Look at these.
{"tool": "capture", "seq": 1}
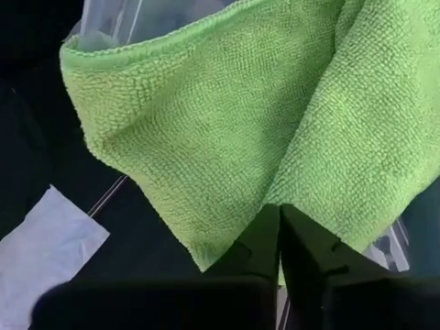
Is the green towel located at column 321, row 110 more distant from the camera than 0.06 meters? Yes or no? Yes.
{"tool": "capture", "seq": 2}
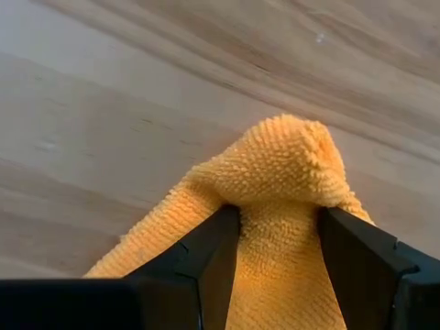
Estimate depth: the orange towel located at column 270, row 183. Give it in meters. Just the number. 0.09
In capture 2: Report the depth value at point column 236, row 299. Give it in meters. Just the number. 0.11
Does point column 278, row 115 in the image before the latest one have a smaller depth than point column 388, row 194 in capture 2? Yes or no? No.
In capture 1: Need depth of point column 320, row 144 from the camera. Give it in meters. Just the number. 0.12
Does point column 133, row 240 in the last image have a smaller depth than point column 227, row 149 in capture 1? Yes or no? Yes.
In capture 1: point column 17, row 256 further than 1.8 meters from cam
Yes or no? No.
